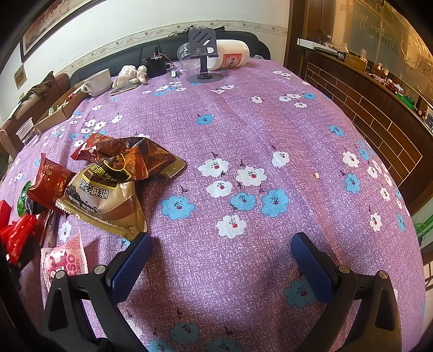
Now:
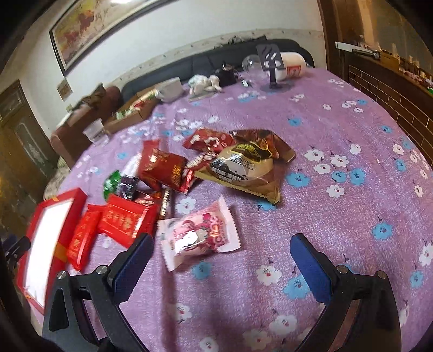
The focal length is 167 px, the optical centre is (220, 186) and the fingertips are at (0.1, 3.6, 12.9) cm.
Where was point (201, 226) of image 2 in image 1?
[59, 265]
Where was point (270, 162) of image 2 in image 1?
[130, 187]
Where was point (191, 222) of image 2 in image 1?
[53, 259]
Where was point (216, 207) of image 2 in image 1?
[75, 242]
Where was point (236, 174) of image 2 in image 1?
[88, 205]
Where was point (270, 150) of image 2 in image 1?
[129, 169]
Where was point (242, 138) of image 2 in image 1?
[104, 153]
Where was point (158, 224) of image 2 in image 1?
[41, 252]
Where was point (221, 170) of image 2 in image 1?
[75, 199]
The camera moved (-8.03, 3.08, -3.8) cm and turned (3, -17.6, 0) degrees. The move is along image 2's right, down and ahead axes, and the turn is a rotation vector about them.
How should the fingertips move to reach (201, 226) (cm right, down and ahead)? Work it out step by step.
Same point in image 1: (59, 265)
Lens distortion: too large to triangulate
Estimated depth: about 13.8 cm
Right of the camera: about -1.7 cm
Down from the camera: about 3.4 cm
Offset = (right, down, depth) - fingertips = (-1.7, 3.4, 13.8) - (0.1, 3.6, 12.9) = (-1.8, -0.2, 0.9) cm
If I closed now, would that point be between the fingertips? maybe
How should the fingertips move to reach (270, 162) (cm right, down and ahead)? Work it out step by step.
Same point in image 1: (130, 187)
Lens distortion: too large to triangulate
Estimated depth: about 16.1 cm
Right of the camera: about 5.0 cm
Down from the camera: about -2.4 cm
Offset = (right, down, depth) - fingertips = (5.0, -2.4, 16.1) - (0.1, 3.6, 12.9) = (4.9, -6.0, 3.2) cm
If I closed now, would that point be between the fingertips? no
